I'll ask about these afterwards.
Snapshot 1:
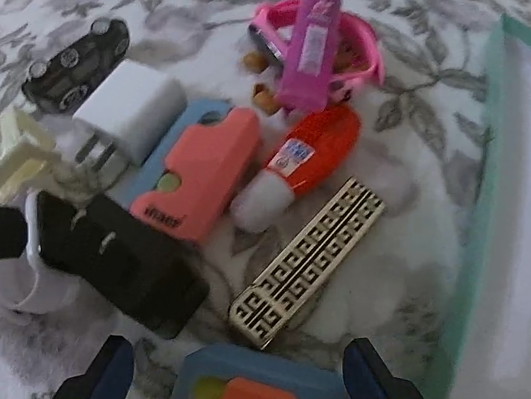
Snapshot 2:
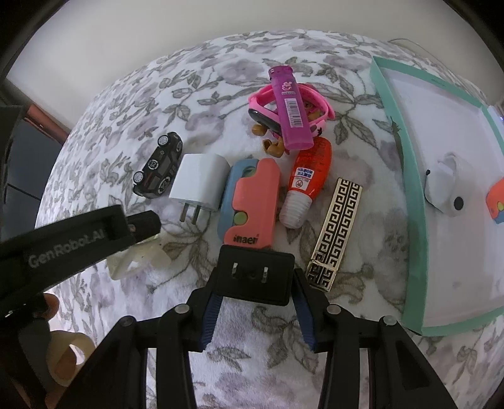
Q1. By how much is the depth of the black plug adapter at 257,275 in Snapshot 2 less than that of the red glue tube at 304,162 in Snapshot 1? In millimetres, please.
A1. 63

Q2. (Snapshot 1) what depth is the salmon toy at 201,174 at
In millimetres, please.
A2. 152

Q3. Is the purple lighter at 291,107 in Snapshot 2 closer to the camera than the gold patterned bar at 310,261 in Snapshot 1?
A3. Yes

